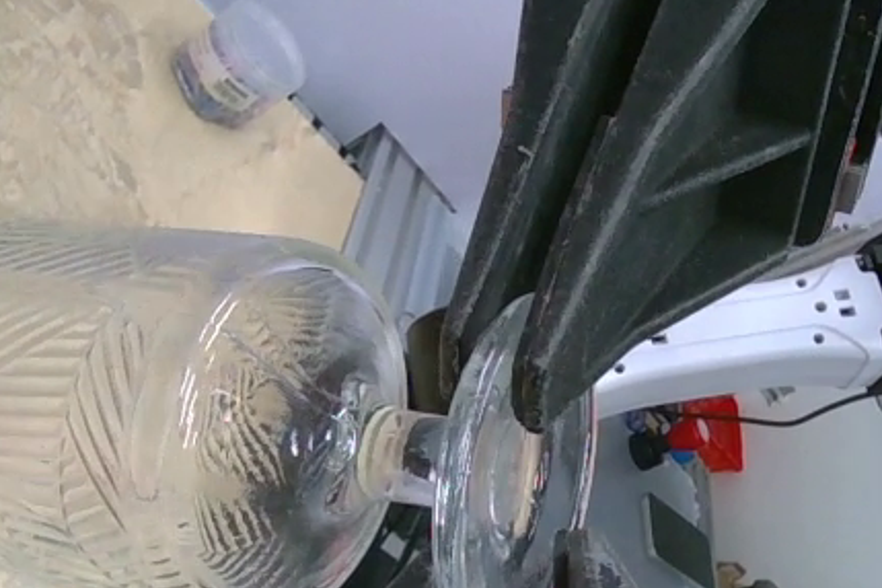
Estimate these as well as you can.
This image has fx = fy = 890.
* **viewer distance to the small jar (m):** 0.52
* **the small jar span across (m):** 0.08
